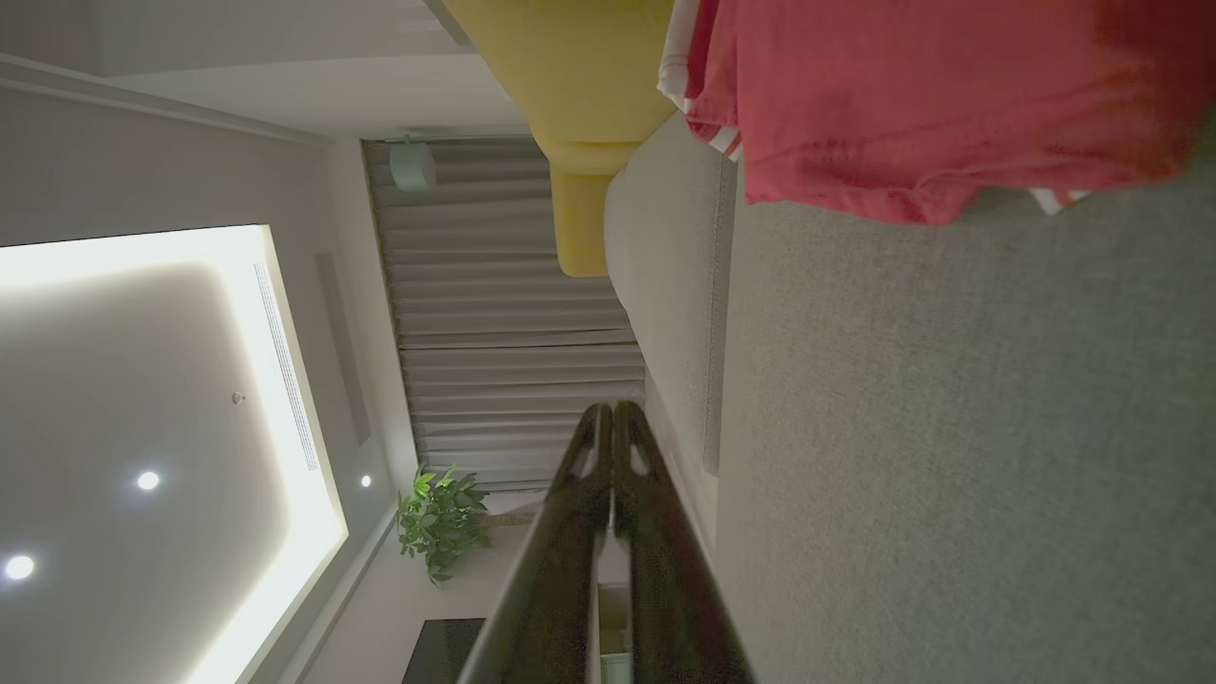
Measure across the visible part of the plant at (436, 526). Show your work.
Physical size ≈ 56.9 cm
Edge pixels: (399, 531), (482, 521)
Size in pixels = √((482 - 399)² + (531 - 521)²) = 84 px
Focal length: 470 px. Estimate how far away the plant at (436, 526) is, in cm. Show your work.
Depth = focal length · physical size / size in pixels = 470 · 56.9 / 84 = 318.4 cm
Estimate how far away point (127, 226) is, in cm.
181.0
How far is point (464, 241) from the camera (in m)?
3.402
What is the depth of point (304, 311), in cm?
291.7
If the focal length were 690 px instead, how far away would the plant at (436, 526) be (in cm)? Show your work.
Depth = focal length · physical size / size in pixels = 690 · 56.9 / 84 = 467.4 cm
